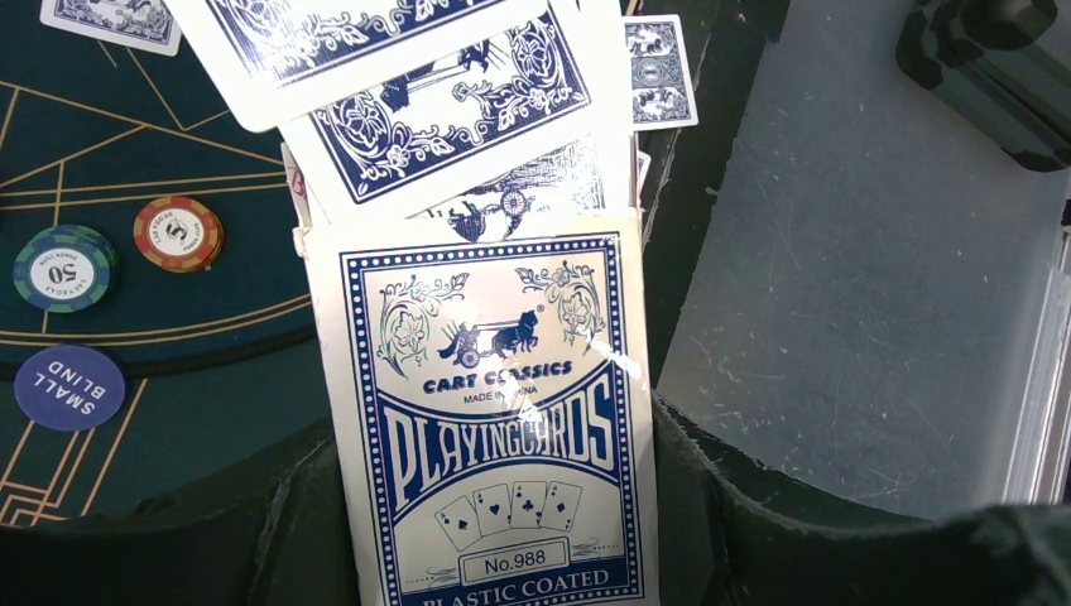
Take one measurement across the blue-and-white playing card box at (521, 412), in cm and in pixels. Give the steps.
True span ~ 6.3 cm
Opposite edges: (334, 423), (650, 405)
Span in pixels = sqrt((650 - 334)**2 + (423 - 405)**2) = 317 px
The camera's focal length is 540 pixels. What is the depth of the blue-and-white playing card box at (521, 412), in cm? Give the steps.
Distance from the camera = focal length * true span / span in pixels = 540 * 6.3 / 317 = 10.7 cm
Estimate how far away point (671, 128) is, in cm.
41.4
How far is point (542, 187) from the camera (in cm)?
10.7
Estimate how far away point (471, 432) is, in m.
0.10
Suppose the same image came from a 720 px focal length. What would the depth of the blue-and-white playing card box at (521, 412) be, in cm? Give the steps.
Distance from the camera = focal length * true span / span in pixels = 720 * 6.3 / 317 = 14.3 cm
